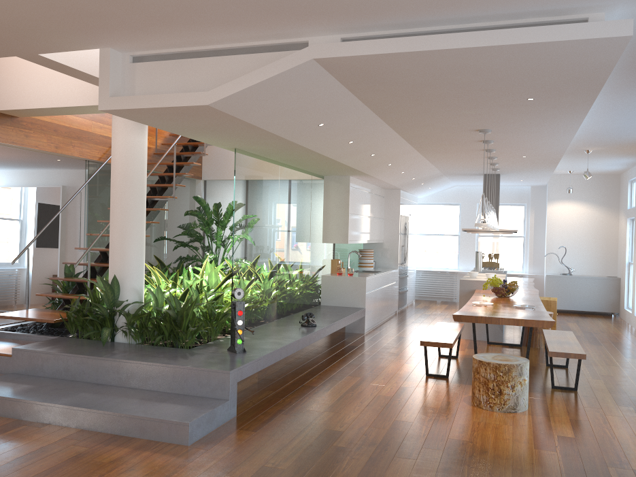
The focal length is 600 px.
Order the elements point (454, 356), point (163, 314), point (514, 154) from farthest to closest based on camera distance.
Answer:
point (514, 154) > point (454, 356) > point (163, 314)

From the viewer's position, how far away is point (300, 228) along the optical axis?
7.96 meters

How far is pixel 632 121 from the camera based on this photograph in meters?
6.49

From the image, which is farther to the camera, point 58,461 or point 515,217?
point 515,217

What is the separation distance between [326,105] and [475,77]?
121 cm

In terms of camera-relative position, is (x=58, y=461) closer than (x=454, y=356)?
Yes

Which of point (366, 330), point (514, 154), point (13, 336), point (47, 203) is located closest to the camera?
point (13, 336)

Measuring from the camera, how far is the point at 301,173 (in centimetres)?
795

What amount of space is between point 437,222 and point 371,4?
10.5 m

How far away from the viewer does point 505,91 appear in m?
4.54

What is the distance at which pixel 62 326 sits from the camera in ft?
20.5

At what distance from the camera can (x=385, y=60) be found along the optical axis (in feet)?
12.5

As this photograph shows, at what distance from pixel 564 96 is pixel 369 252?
5992mm

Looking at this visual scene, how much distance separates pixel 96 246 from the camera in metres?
7.77

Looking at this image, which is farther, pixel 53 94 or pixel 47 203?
pixel 47 203

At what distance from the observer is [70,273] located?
6.84 meters

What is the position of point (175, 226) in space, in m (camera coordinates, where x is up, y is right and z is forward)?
(0.19, -2.27, 9.57)

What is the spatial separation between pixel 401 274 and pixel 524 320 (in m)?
5.84

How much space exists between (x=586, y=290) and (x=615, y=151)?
3.74 m

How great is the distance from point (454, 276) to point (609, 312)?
3.11 meters

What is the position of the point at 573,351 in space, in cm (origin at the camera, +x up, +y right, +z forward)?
(-105, 239, 565)

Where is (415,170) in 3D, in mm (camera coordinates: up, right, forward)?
(1052, 1504, 9353)

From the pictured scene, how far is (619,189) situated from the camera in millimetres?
11761
